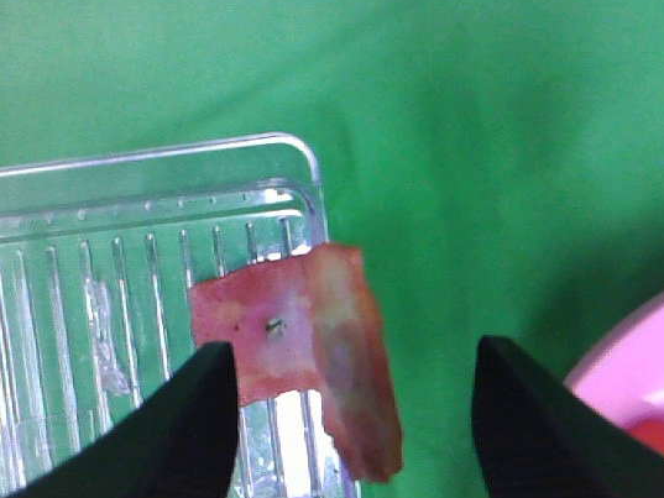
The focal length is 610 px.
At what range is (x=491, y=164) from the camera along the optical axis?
192 millimetres

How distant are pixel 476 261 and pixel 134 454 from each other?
0.446 feet

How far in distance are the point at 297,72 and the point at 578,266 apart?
0.109 m

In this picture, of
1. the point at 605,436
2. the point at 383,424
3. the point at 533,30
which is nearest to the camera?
the point at 605,436

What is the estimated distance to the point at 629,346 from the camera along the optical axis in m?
0.167

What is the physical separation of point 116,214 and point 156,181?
0.056 feet

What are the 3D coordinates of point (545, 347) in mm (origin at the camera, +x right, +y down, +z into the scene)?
(68, 31, 194)

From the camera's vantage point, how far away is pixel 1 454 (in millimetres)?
211

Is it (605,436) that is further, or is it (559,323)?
(559,323)

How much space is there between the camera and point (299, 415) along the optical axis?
20.2 centimetres

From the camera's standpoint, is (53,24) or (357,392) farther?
(53,24)

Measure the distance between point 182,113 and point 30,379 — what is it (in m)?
0.101

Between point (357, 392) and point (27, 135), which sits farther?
point (27, 135)

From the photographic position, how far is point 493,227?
0.193 metres

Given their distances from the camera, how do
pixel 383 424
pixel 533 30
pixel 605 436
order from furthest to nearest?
pixel 533 30 → pixel 383 424 → pixel 605 436

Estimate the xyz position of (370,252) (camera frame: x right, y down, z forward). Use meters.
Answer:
(0.012, 0.001, 0.197)

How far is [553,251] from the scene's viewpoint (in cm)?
19.2

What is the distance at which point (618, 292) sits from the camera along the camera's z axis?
0.628ft

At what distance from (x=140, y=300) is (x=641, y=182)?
0.165 metres

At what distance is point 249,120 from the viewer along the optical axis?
0.197 m

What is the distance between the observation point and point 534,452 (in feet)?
0.293

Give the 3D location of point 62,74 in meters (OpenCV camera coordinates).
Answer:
(-0.088, -0.057, 0.201)

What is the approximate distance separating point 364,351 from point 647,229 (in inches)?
4.89
